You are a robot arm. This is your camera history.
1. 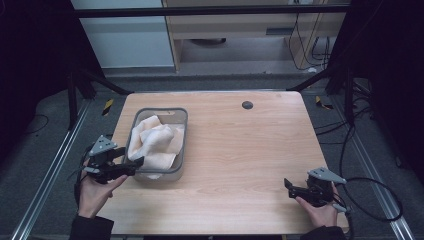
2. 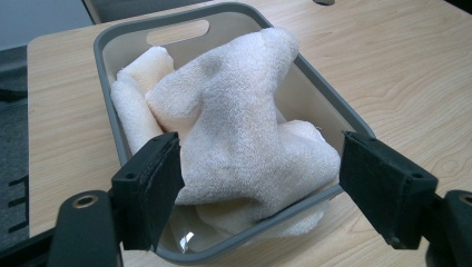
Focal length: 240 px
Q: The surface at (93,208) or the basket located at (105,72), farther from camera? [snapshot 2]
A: basket located at (105,72)
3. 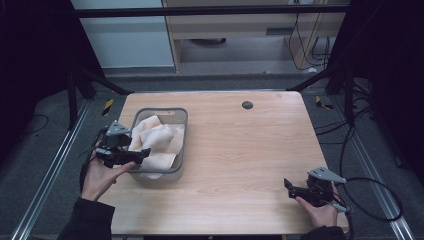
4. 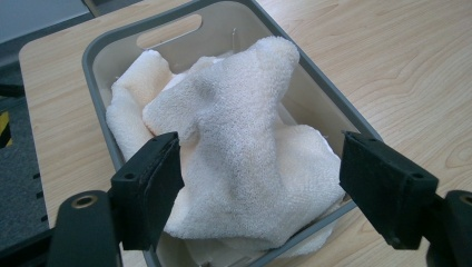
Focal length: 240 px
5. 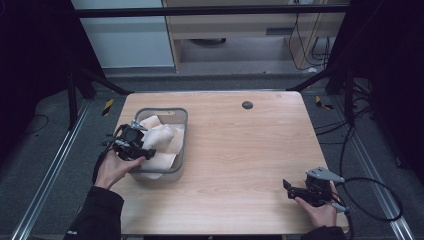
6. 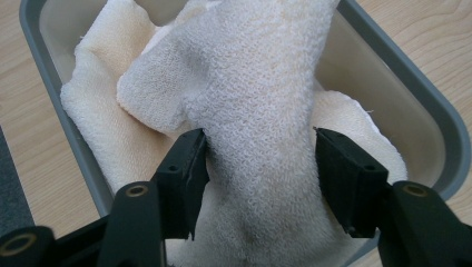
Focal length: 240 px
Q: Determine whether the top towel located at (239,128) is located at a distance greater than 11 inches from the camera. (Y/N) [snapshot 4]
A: N
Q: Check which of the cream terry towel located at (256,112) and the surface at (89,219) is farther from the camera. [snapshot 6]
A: surface at (89,219)
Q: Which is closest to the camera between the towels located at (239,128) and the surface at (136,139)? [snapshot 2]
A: towels located at (239,128)
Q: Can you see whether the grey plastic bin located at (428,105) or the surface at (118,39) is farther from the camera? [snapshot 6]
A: surface at (118,39)
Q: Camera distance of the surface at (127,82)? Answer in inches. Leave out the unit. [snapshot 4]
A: 10.5
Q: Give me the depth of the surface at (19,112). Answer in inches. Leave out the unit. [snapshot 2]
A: 41.6
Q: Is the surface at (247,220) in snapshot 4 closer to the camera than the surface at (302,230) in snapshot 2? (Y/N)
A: Y
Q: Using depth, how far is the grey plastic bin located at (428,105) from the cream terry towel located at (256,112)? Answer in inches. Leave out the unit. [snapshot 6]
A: 4.5
